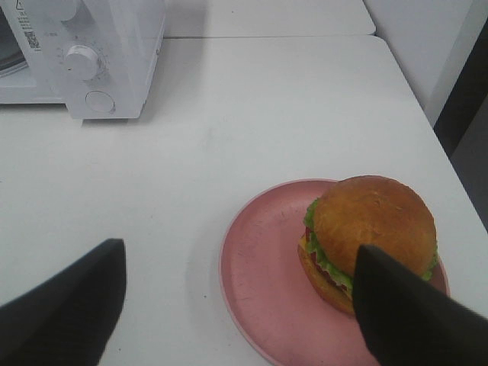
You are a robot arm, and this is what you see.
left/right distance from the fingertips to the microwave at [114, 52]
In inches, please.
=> Left 5.8 in
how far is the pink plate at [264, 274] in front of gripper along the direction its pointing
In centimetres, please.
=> 20.6 cm
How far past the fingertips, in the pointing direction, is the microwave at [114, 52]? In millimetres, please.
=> 374 mm
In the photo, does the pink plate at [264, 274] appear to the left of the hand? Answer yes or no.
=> No
